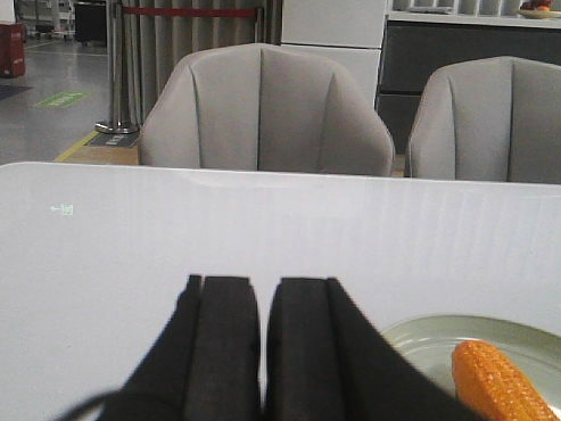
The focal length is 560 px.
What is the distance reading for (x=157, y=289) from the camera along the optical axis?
0.53 metres

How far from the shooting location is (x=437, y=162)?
1.12 meters

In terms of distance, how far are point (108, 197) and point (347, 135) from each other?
1.717 ft

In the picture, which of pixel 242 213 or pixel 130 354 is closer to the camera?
pixel 130 354

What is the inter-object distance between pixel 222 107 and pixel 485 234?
1.991 ft

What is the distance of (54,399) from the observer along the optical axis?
38.6 cm

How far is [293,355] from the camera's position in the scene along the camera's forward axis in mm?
90

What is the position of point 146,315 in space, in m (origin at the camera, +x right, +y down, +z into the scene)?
(-0.117, 0.091, 0.488)

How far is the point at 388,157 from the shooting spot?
41.97 inches

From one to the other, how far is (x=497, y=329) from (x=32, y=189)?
0.60 meters

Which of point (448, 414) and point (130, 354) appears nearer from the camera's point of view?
point (448, 414)

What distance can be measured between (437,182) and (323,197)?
209 millimetres

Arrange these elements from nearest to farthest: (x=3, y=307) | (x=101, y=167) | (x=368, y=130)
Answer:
(x=3, y=307), (x=101, y=167), (x=368, y=130)

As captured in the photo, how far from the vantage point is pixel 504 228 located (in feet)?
2.37

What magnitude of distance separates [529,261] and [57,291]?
49.7cm

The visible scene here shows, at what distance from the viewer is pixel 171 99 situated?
1.06 meters

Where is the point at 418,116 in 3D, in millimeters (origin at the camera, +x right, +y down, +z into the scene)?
(277, -189, 1127)

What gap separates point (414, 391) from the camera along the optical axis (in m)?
0.07

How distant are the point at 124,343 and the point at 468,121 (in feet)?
3.04

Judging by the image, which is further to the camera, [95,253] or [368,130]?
[368,130]

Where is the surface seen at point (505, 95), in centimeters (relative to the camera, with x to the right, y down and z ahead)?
(47.4, -24.4, 118.6)

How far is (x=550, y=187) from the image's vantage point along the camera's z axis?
2.928ft

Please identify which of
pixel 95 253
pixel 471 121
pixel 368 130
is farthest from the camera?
pixel 471 121
